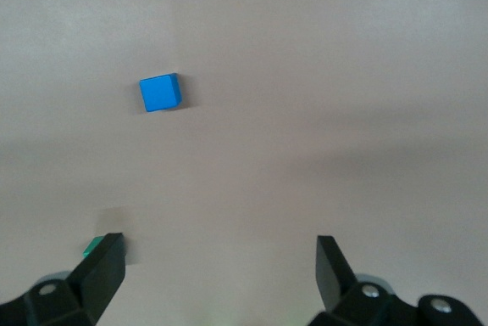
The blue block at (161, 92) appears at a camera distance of 49.5 cm.
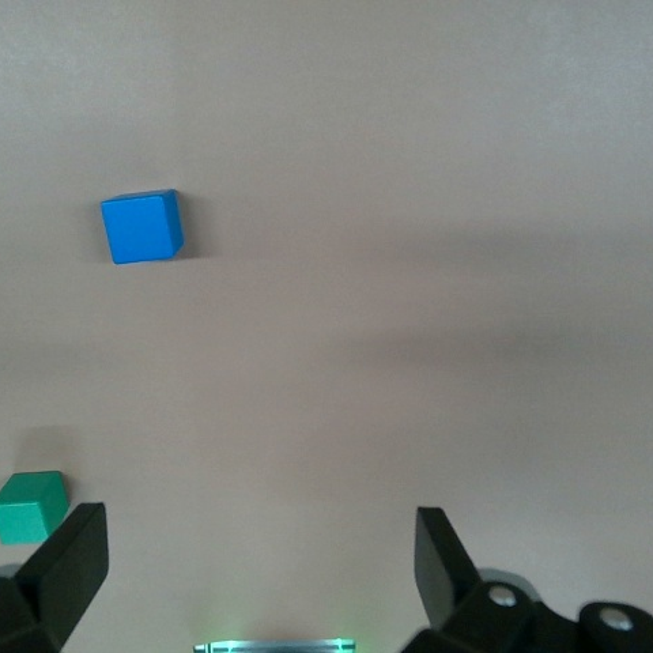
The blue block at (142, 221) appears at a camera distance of 40.1 cm.
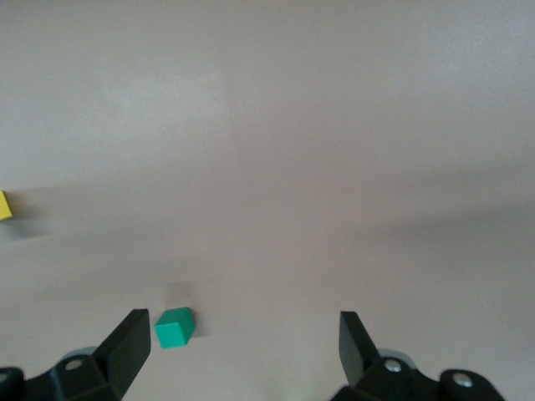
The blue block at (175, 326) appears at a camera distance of 56.2 cm.
